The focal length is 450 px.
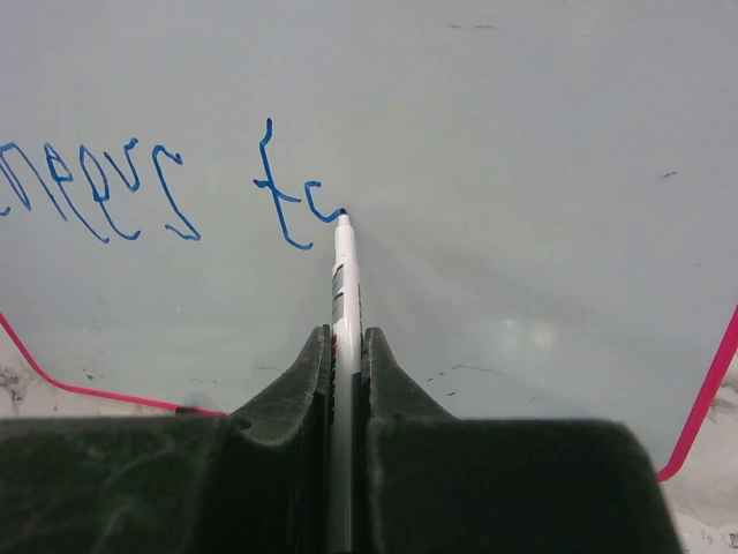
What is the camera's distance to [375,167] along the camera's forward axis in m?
0.17

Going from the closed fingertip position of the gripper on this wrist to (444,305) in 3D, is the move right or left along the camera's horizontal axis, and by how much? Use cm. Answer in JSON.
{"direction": "right", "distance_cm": 3.7}

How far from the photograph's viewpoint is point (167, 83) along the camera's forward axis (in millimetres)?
174

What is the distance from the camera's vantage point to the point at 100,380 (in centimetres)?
32.3

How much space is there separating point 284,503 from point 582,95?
5.51 inches

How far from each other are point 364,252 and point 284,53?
81 mm

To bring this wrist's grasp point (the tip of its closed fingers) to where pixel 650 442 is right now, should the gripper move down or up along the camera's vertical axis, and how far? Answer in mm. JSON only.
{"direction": "down", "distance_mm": 57}

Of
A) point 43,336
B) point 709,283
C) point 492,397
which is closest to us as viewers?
point 709,283

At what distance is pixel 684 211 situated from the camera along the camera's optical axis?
0.15 m

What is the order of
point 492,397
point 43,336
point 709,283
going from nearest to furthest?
1. point 709,283
2. point 492,397
3. point 43,336

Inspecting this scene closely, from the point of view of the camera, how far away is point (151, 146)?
0.633ft

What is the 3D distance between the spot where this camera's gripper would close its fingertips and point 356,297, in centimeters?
1.4

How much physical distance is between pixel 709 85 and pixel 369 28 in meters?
0.10

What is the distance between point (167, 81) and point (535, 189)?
14.4cm

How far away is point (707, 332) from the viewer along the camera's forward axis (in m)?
0.17

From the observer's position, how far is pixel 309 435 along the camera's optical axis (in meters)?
0.08

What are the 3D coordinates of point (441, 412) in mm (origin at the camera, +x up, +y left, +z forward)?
(-24, -13, 83)

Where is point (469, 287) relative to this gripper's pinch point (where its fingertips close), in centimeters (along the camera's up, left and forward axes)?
(1.6, -4.6, 3.9)

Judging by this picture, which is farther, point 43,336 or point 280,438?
point 43,336

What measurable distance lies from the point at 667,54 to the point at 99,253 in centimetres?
26.3

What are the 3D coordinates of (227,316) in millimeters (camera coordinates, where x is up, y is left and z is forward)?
(-20, 78, 244)

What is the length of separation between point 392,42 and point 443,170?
0.149 feet

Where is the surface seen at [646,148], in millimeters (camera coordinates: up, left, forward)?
(42, -87, 141)

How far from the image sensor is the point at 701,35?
0.401 feet

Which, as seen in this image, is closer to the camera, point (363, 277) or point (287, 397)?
point (287, 397)

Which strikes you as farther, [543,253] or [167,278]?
[167,278]

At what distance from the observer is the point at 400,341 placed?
0.711 feet
